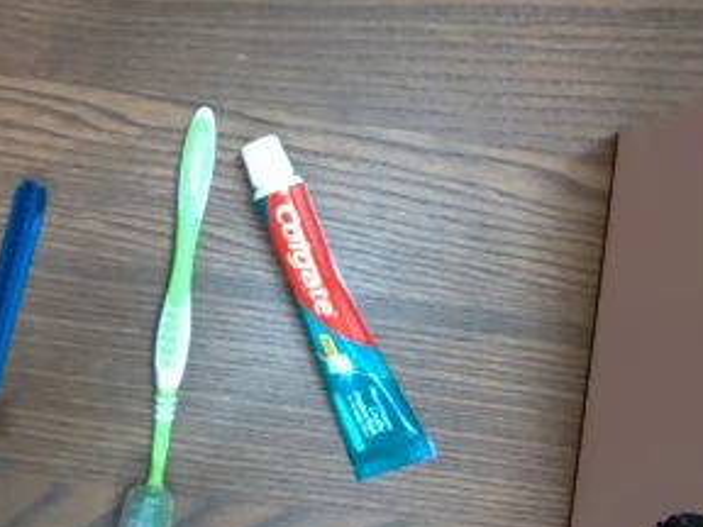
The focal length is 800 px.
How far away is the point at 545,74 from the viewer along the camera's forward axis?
0.367m

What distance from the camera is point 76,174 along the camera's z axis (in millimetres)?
317

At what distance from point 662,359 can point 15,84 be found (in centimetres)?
27.5

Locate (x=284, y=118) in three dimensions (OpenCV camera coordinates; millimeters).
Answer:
(-29, -62, 338)

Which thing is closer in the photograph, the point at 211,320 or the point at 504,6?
the point at 211,320

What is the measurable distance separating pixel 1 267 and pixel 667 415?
0.838 ft

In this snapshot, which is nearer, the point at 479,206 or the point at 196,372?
the point at 196,372

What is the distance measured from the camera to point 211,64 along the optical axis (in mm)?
334

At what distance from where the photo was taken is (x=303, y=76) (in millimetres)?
342

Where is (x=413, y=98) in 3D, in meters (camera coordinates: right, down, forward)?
(0.026, -0.072, 0.352)

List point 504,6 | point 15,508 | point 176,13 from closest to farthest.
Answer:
point 15,508 → point 176,13 → point 504,6

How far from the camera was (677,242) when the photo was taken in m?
0.308

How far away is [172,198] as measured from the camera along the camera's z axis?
0.324 meters

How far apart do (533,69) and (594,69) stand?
0.029m

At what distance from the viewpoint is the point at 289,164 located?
32.0cm

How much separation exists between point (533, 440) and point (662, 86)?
0.567 feet

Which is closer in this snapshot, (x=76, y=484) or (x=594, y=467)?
(x=76, y=484)

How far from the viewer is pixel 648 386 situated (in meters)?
0.311

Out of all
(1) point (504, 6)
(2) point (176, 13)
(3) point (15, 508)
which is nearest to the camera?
(3) point (15, 508)

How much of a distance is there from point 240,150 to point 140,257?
0.062 meters

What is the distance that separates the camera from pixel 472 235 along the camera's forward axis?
351 millimetres

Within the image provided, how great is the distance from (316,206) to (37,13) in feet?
0.466

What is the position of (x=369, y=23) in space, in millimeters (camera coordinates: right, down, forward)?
(7, -106, 351)
